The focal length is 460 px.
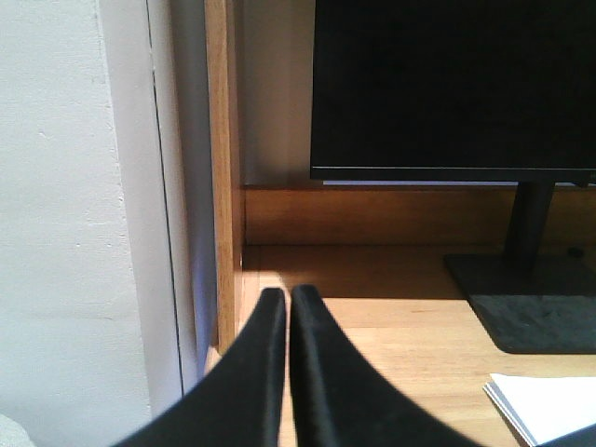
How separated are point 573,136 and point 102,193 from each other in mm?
396

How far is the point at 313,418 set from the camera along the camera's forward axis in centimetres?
6.5

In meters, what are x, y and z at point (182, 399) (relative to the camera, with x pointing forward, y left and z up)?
(0.070, 0.015, -0.029)

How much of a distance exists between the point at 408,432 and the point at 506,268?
0.565 metres

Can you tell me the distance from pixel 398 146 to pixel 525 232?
0.794 ft

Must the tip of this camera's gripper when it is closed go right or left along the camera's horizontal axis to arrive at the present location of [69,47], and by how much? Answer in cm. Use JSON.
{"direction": "left", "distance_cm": 14.1}

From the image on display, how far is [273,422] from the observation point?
0.217 feet

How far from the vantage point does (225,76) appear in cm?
32.3

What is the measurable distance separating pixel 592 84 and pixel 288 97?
12.83 inches

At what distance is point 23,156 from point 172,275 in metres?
0.173

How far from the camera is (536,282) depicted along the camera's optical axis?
53.6 centimetres

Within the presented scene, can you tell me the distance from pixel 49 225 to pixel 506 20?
0.391 meters

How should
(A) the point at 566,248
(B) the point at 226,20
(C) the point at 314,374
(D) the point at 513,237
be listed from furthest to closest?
(A) the point at 566,248
(D) the point at 513,237
(B) the point at 226,20
(C) the point at 314,374

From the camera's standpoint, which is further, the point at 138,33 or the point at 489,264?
the point at 489,264

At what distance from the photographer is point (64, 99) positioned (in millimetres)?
315

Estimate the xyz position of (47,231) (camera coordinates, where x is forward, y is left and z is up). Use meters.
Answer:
(0.352, 0.181, -0.020)

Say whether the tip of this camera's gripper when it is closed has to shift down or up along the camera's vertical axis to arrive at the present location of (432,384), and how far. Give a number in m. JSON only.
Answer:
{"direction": "down", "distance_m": 0.123}

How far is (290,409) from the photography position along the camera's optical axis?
0.108m

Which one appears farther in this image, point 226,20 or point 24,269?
point 24,269

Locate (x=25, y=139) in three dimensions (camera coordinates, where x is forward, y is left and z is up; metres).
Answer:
(0.323, 0.180, 0.045)

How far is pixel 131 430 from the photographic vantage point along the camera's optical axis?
0.437 m

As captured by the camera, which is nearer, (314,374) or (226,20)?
(314,374)

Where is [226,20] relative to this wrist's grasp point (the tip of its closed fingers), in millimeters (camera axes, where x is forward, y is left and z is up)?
(191, 40, 154)

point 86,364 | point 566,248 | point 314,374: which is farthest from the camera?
point 566,248

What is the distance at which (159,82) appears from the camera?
16.04 inches

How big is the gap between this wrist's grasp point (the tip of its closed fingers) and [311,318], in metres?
0.025

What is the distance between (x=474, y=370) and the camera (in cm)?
41.0
